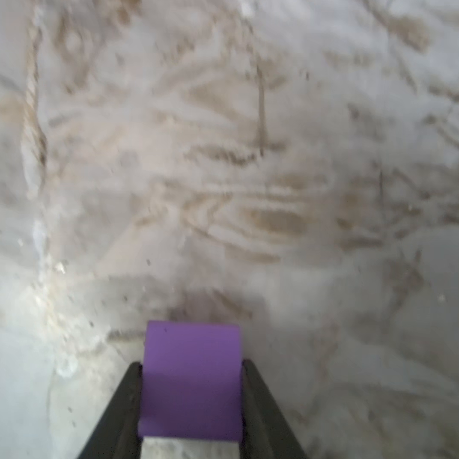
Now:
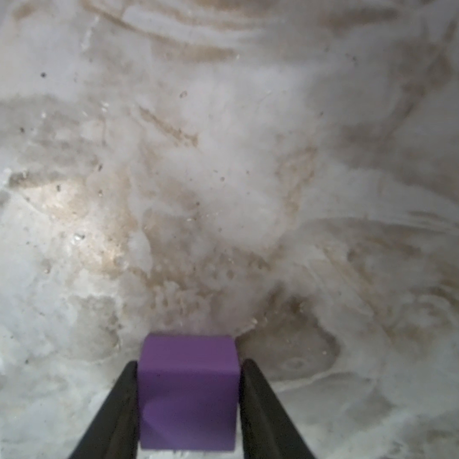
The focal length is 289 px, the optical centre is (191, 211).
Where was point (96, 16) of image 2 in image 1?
[190, 229]
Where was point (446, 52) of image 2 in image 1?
[417, 269]
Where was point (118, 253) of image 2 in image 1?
hidden
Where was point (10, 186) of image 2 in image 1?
[107, 340]
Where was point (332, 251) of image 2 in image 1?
[356, 411]
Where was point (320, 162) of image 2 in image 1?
[341, 337]
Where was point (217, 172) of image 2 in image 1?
[266, 340]
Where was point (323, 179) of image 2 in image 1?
[344, 350]
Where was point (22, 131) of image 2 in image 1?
[125, 299]
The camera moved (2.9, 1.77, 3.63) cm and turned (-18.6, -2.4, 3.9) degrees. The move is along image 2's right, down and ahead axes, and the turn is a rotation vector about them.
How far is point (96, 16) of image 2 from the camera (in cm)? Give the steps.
Same point in image 1: (190, 229)
Lens distortion: small, but non-square pixels can throw off triangulation
Depth ≈ 7.7 cm
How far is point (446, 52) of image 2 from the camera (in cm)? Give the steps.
Same point in image 1: (417, 269)
Lens distortion: small, but non-square pixels can throw off triangulation
Depth ≈ 7.8 cm
